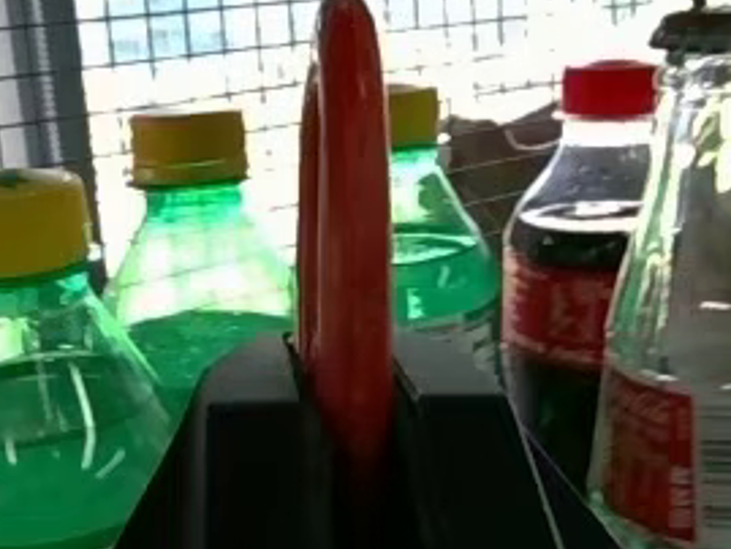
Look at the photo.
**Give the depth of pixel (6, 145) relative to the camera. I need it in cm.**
roughly 74.3 cm

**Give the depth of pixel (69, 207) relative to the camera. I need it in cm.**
roughly 20.3 cm

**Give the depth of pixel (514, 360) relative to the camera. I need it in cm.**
roughly 35.9 cm

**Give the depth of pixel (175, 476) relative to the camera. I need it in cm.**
roughly 7.0 cm

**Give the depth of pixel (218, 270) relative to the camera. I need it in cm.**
roughly 27.0 cm

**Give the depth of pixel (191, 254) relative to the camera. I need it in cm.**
roughly 26.9 cm

